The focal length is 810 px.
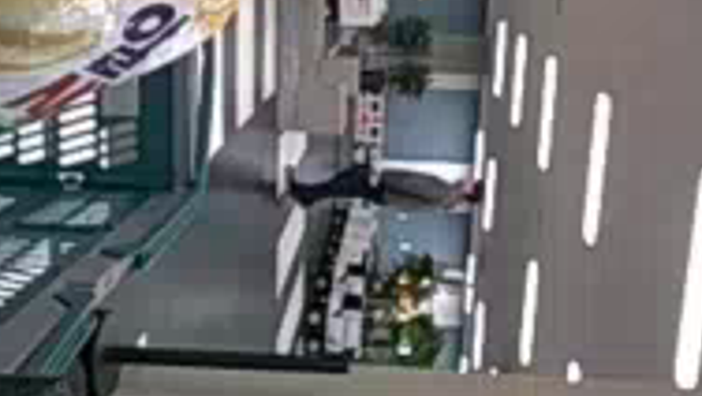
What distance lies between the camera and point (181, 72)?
19.42 inches

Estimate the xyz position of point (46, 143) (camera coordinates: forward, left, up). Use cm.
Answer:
(51.4, 19.1, 3.5)

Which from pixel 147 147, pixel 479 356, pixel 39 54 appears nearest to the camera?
pixel 39 54

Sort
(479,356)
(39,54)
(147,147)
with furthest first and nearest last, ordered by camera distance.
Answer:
(479,356)
(147,147)
(39,54)

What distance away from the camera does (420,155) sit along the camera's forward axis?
1000.1 cm

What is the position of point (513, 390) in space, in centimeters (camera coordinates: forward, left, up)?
(317.2, -62.8, -73.6)

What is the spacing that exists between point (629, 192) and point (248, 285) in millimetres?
2757

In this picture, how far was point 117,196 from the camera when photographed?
0.504 metres

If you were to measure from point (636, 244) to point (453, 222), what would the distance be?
502.4cm

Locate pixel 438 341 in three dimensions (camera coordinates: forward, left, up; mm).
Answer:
(10315, -1108, -1784)

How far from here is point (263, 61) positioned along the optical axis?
578.8 centimetres

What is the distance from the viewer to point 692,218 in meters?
4.439

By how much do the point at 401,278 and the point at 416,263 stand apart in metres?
0.266

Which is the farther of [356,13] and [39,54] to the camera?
[356,13]

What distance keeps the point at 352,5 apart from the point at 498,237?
3093mm

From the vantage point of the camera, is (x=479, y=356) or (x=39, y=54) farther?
(x=479, y=356)

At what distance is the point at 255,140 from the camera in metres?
5.687

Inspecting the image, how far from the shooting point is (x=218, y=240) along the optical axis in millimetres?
4751

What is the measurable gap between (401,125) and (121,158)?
9534 mm

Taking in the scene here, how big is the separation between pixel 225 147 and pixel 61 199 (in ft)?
14.263

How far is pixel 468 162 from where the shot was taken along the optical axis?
32.682ft

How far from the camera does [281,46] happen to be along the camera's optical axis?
6.461 m

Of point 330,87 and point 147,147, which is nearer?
point 147,147
